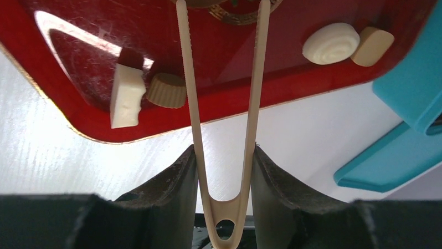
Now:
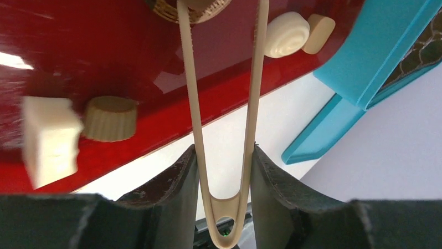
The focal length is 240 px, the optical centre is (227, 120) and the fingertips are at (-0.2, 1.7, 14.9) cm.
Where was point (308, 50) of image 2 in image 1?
[359, 62]
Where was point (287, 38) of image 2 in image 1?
[332, 46]
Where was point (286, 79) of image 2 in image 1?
[330, 86]
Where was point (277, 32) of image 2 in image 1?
[322, 39]
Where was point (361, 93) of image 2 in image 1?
[419, 115]
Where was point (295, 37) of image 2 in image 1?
[340, 46]
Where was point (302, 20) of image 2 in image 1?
[351, 31]
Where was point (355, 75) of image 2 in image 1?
[415, 95]
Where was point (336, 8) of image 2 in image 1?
[398, 25]
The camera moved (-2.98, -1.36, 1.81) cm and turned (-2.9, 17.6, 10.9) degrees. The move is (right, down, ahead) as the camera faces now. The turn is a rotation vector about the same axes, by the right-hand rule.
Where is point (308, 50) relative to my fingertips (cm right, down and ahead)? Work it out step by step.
Same point in image 1: (359, 62)
Lens distortion: small
Without the rotation = (359, 62) rotated by (2.9, -17.6, -10.9) degrees = (263, 40)
Shift in x = 263 - 308 = -45 px
Pixels from centre = 263 - 227 = 36 px
Depth = (focal length * move right - pixels from centre * move ahead) / shift = (240 * (-2.98) - 36 * 1.81) / (-45) = (-715.2 - 65.16) / (-45) = -780.36 / (-45) = 17.3 cm
Right of the camera = (x - centre x) * depth / focal length = (308 - 227) * 17.3 / 240 = 5.8 cm
Down from the camera = (y - centre y) * depth / focal length = (50 - 120) * 17.3 / 240 = -5.0 cm
From the fingertips = (right, down, depth) - fingertips = (5.8, -5.0, 17.3) - (-0.2, 1.7, 14.9) = (6.0, -6.7, 2.4) cm
Between the fingers? no
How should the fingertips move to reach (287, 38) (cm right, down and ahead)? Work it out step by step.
Same point in image 1: (332, 46)
Lens distortion: small
Without the rotation = (332, 46) rotated by (2.9, -17.6, -10.9) degrees = (238, 27)
Shift in x = 238 - 287 = -49 px
Pixels from centre = 238 - 227 = 11 px
Depth = (focal length * move right - pixels from centre * move ahead) / shift = (240 * (-2.98) - 11 * 1.81) / (-49) = (-715.2 - 19.91) / (-49) = -735.11 / (-49) = 15.0 cm
Right of the camera = (x - centre x) * depth / focal length = (287 - 227) * 15.0 / 240 = 3.8 cm
Down from the camera = (y - centre y) * depth / focal length = (38 - 120) * 15.0 / 240 = -5.1 cm
From the fingertips = (right, down, depth) - fingertips = (3.8, -5.1, 15.0) - (-0.2, 1.7, 14.9) = (4.0, -6.8, 0.1) cm
Between the fingers? no
